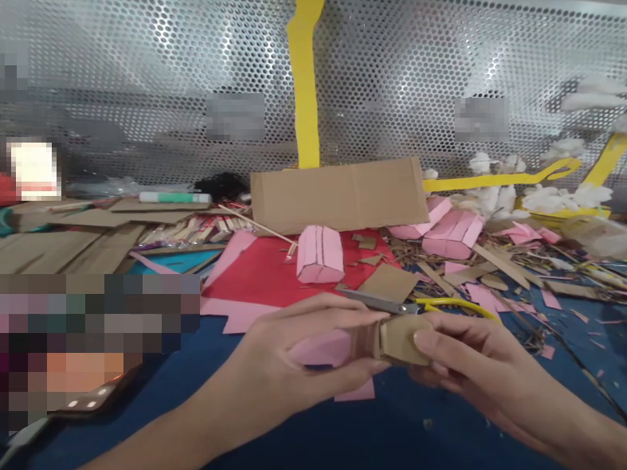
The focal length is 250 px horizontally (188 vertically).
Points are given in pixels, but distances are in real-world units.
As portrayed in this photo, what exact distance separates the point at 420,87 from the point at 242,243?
48.5 cm

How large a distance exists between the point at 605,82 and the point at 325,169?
21.30 inches

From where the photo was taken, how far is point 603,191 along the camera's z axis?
0.41 meters

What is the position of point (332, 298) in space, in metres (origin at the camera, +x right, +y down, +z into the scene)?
(0.017, 0.069, 0.215)

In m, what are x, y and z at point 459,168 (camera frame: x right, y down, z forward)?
(0.317, -0.192, 0.486)

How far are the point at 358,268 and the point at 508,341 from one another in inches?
9.41

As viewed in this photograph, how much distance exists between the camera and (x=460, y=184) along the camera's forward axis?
47.0cm

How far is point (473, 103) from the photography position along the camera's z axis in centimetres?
39.8

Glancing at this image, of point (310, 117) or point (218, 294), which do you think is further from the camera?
point (310, 117)

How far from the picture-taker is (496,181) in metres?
0.46

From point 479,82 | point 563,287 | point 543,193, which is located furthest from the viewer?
point 543,193

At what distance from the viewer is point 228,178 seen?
1.965 feet

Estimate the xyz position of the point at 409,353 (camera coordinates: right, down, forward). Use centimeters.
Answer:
(6.9, 11.3, 18.0)

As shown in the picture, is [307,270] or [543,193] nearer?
[307,270]

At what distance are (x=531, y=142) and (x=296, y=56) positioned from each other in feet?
1.61

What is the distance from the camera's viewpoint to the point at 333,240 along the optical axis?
0.41m

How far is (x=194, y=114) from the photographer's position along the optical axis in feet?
1.96

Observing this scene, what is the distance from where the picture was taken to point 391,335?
7.41 inches

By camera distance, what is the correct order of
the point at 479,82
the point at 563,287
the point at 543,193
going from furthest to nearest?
the point at 543,193 → the point at 479,82 → the point at 563,287

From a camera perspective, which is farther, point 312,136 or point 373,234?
point 373,234

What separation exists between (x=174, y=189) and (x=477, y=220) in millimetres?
634

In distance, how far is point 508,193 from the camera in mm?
481

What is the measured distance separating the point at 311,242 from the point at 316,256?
37 millimetres
